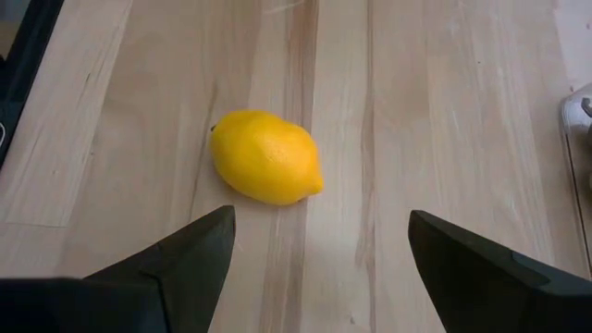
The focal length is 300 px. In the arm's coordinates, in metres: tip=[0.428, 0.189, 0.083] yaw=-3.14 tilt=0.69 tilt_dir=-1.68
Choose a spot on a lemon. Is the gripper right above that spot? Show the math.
Lemon: at (264, 148)
Spot straight below the gripper: (300, 240)
Error right in the picture ≈ -0.025 m
Error up in the picture ≈ 0.042 m
Picture right, in the arm's axes = (cos(yaw), sin(yaw)) = (cos(-3.14), sin(-3.14)) = (-1.000, -0.002)
Picture up, in the arm's axes = (-sin(yaw), cos(yaw)) = (0.002, -1.000)
Move = error right * picture right + error up * picture up = -0.025 * (-1.000, -0.002) + 0.042 * (0.002, -1.000) = (0.025, -0.042) m
Target = tip + move = (0.428, 0.189) + (0.025, -0.042) = (0.453, 0.147) m
Length of the move = sqrt(0.025^2 + (-0.042)^2) = 0.049 m
Lined up (within 0.02 m)? 0.049 >= 0.02, so no
